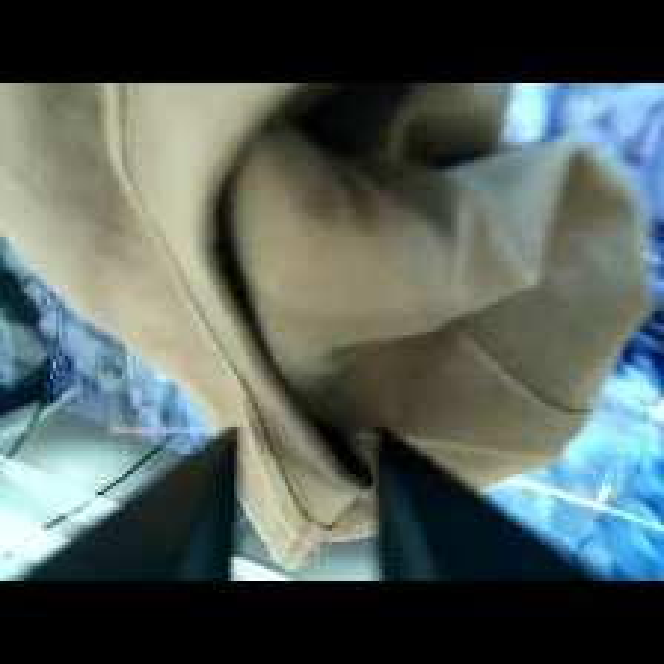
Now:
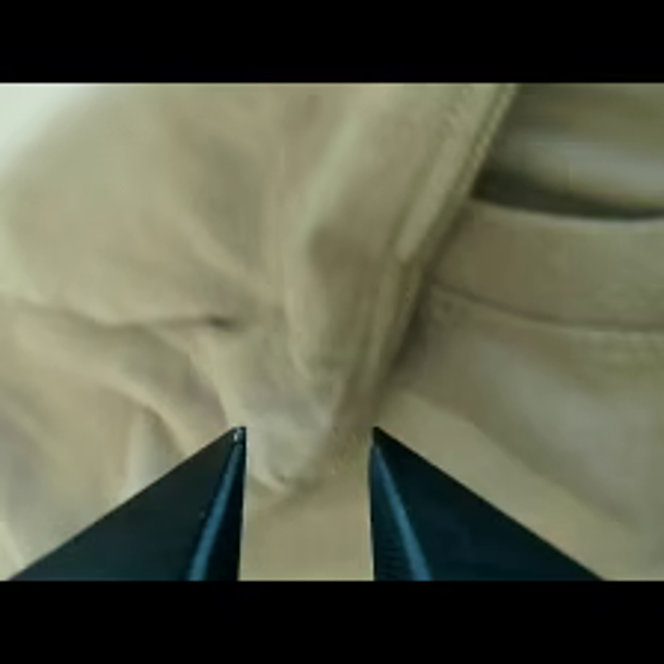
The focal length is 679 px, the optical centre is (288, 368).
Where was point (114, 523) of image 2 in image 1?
on the gripper
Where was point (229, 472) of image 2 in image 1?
on the gripper
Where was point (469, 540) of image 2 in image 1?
on the gripper
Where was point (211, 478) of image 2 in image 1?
on the gripper
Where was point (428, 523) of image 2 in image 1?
on the gripper
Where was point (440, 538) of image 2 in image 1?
on the gripper
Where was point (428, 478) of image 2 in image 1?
on the gripper
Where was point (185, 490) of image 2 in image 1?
on the gripper
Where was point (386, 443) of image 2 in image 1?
on the gripper
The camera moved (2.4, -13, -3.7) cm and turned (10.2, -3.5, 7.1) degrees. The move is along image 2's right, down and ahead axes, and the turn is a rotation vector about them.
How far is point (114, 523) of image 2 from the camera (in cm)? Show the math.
Match in image 1: it moves with the camera, so can't triangulate
Estimated depth ≈ 11.1 cm
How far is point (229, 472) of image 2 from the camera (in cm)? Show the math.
Match in image 1: it moves with the camera, so can't triangulate
Estimated depth ≈ 14.0 cm
